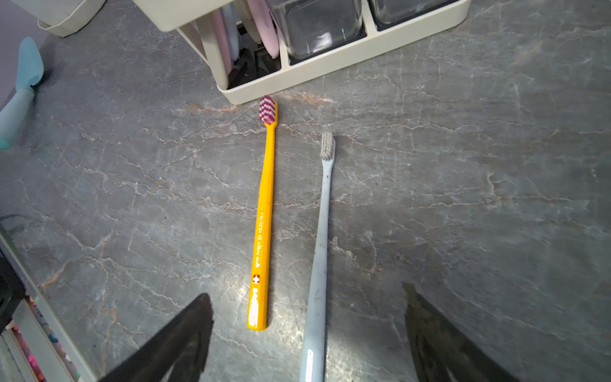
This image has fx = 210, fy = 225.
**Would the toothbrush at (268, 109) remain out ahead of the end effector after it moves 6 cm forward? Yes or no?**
yes

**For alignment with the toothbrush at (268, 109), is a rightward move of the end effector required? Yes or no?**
no

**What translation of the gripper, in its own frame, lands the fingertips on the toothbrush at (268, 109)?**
left by 3.6 cm; up by 6.0 cm; forward by 13.5 cm

